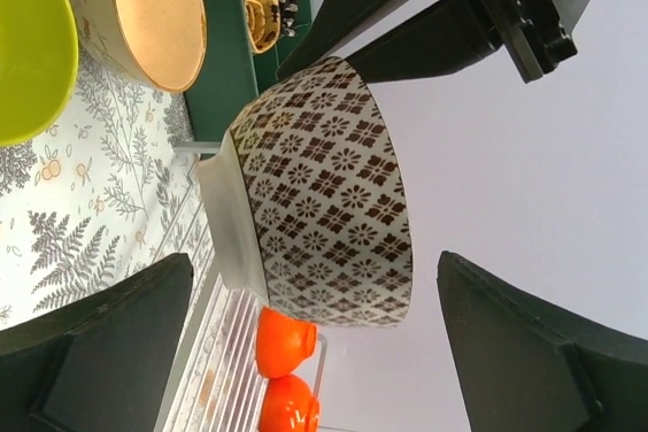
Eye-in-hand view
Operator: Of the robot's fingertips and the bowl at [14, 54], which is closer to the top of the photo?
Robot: The bowl at [14, 54] is nearer the top of the photo than the robot's fingertips.
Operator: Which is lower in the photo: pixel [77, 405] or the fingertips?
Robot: In the photo, pixel [77, 405] appears lower than the fingertips.
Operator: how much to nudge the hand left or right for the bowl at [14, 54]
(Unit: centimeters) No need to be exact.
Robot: Estimate: 17 centimeters to the left.
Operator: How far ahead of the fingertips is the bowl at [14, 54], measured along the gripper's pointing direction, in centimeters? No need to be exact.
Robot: Roughly 14 centimeters.
